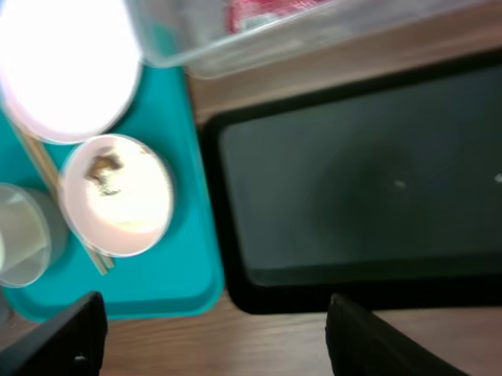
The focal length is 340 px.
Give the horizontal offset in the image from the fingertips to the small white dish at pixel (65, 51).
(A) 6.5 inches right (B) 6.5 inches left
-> B
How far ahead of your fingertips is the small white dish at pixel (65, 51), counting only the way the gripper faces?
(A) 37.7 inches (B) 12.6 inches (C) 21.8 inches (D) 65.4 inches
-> B
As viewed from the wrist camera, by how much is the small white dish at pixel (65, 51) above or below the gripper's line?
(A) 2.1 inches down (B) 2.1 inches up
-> B
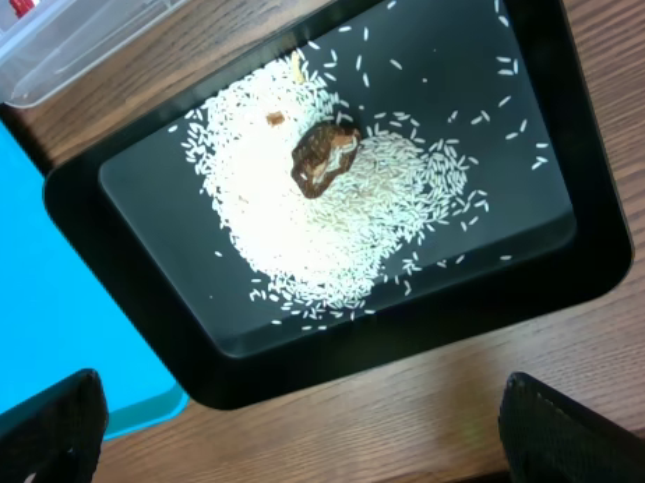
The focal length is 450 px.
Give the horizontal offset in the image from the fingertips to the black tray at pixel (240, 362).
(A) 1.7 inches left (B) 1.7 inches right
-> A
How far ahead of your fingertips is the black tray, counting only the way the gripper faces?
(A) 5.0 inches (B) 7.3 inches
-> B
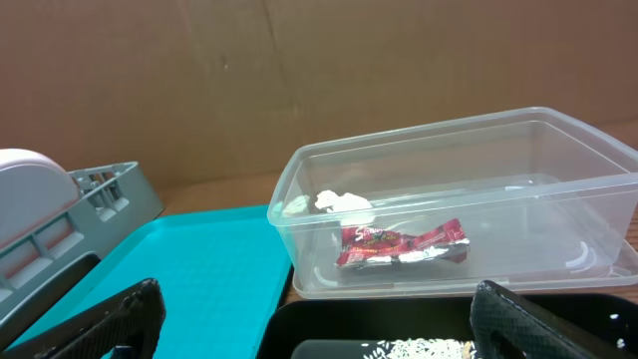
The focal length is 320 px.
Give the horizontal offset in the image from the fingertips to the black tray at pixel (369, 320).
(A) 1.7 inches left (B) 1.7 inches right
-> B
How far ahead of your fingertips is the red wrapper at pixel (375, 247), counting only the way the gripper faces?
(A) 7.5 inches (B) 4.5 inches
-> A
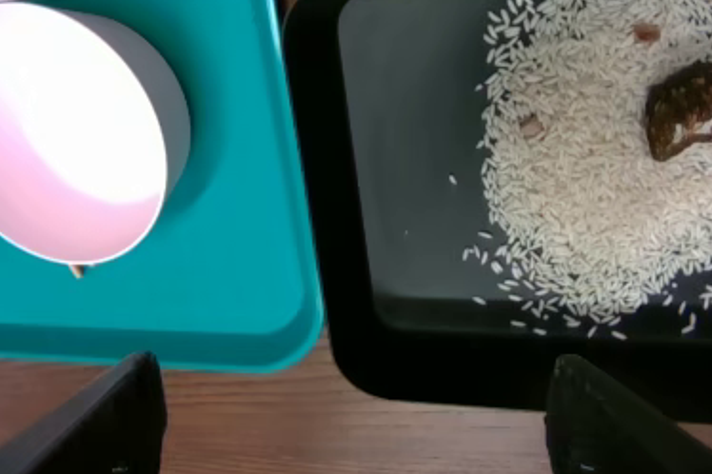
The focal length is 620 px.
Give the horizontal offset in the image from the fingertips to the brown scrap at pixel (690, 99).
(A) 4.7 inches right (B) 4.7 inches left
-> A
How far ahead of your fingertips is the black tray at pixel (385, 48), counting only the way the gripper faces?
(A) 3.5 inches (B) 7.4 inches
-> B
